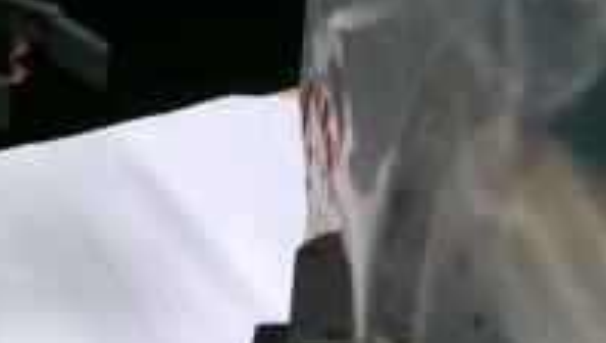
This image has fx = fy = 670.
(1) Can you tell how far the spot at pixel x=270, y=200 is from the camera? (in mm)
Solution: 591 mm.
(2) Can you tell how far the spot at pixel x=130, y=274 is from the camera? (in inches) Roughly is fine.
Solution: 20 in.
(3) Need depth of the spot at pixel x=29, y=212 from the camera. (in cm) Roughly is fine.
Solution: 56 cm.
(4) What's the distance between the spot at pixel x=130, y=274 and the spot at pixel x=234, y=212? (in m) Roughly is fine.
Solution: 0.11 m.
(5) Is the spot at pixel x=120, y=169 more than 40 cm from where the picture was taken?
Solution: Yes.
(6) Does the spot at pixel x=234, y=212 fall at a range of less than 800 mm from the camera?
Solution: Yes.
